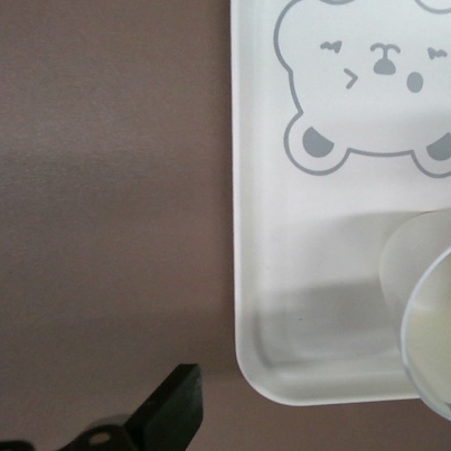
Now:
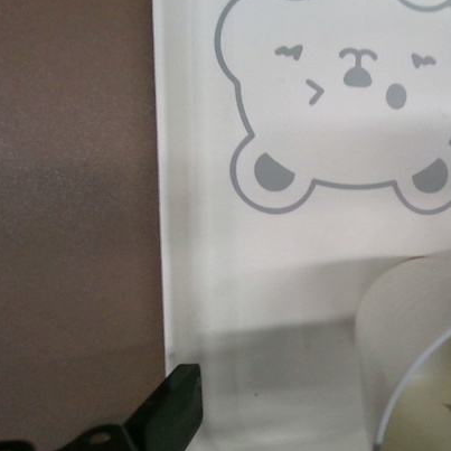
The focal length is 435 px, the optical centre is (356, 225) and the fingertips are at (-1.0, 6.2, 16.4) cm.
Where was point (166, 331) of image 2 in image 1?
[235, 267]
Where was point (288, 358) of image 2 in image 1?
[326, 291]
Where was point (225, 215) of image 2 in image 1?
[279, 175]
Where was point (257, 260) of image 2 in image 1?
[304, 211]
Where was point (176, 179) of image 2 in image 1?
[245, 149]
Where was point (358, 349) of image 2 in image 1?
[383, 283]
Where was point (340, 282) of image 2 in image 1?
[369, 230]
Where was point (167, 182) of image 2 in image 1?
[239, 151]
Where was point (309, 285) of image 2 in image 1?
[344, 232]
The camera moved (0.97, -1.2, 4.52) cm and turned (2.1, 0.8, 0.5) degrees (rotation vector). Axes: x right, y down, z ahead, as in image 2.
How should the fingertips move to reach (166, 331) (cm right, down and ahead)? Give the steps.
Same point in image 1: (235, 267)
Lens distortion: small
With the camera's turn undone = (235, 267) rotated by (-2.1, -0.8, -0.5) degrees = (228, 284)
Parallax in x = 228 − 166 = 62 px
Pixels from centre = 228 − 356 = -128 px
Depth = (focal length × move right − pixels from centre × move ahead) ÷ parallax = (435 × 0.97 − (-128) × 4.52) ÷ 62 = (421.95 − (-578.56)) ÷ 62 = 1000.51 ÷ 62 = 16.1 cm
Right of the camera = (x − centre x) × depth ÷ focal length = (166 − 356) × 16.1 ÷ 435 = -7.0 cm
Down from the camera = (y − centre y) × depth ÷ focal length = (331 − 225) × 16.1 ÷ 435 = 3.9 cm
Offset = (right, down, depth) − fingertips = (-7.0, 3.9, 16.1) − (-1.0, 6.2, 16.4) = (-6.0, -2.3, -0.3) cm
Would closing now pinch that exact spot? no
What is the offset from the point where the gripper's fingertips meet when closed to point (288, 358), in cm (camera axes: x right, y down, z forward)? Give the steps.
Same point in image 1: (326, 291)
Lens distortion: small
With the camera's turn undone = (326, 291) rotated by (-2.1, -0.8, -0.5) degrees = (320, 308)
Parallax in y = 308 − 358 = -50 px
Pixels from centre = 308 − 225 = 83 px
Depth = (focal length × move down − pixels from centre × move ahead) ÷ parallax = (435 × (-1.2) − 83 × 4.52) ÷ (-50) = (-522 − 375.16) ÷ (-50) = -897.16 ÷ (-50) = 17.9 cm
Right of the camera = (x − centre x) × depth ÷ focal length = (288 − 356) × 17.9 ÷ 435 = -2.8 cm
Down from the camera = (y − centre y) × depth ÷ focal length = (358 − 225) × 17.9 ÷ 435 = 5.5 cm
Offset = (right, down, depth) − fingertips = (-2.8, 5.5, 17.9) − (-1.0, 6.2, 16.4) = (-1.8, -0.7, 1.5) cm
Would closing now pinch that exact spot? no
